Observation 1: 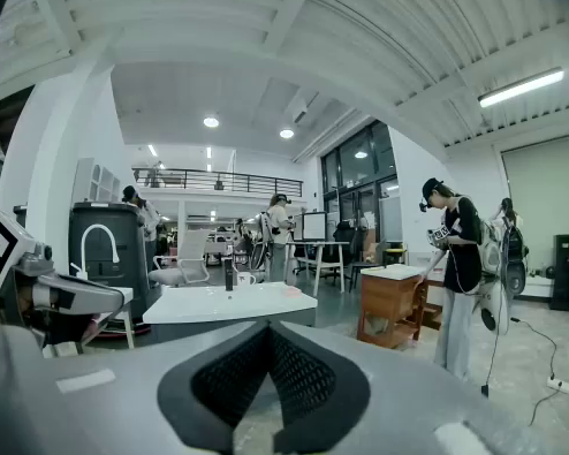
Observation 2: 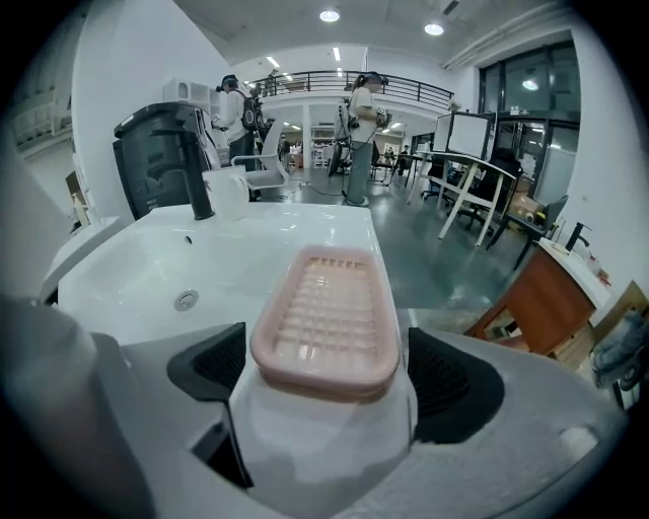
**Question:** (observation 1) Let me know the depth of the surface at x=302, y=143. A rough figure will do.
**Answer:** around 727 cm

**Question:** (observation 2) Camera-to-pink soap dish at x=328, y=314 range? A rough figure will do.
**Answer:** around 10 cm

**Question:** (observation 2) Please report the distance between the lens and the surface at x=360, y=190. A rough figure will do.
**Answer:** around 170 cm

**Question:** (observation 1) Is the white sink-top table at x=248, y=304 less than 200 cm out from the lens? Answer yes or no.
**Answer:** yes

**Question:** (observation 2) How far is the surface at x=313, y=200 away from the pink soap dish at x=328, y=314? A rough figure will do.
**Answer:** around 207 cm

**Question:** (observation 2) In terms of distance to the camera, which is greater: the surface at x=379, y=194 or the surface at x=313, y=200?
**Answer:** the surface at x=379, y=194

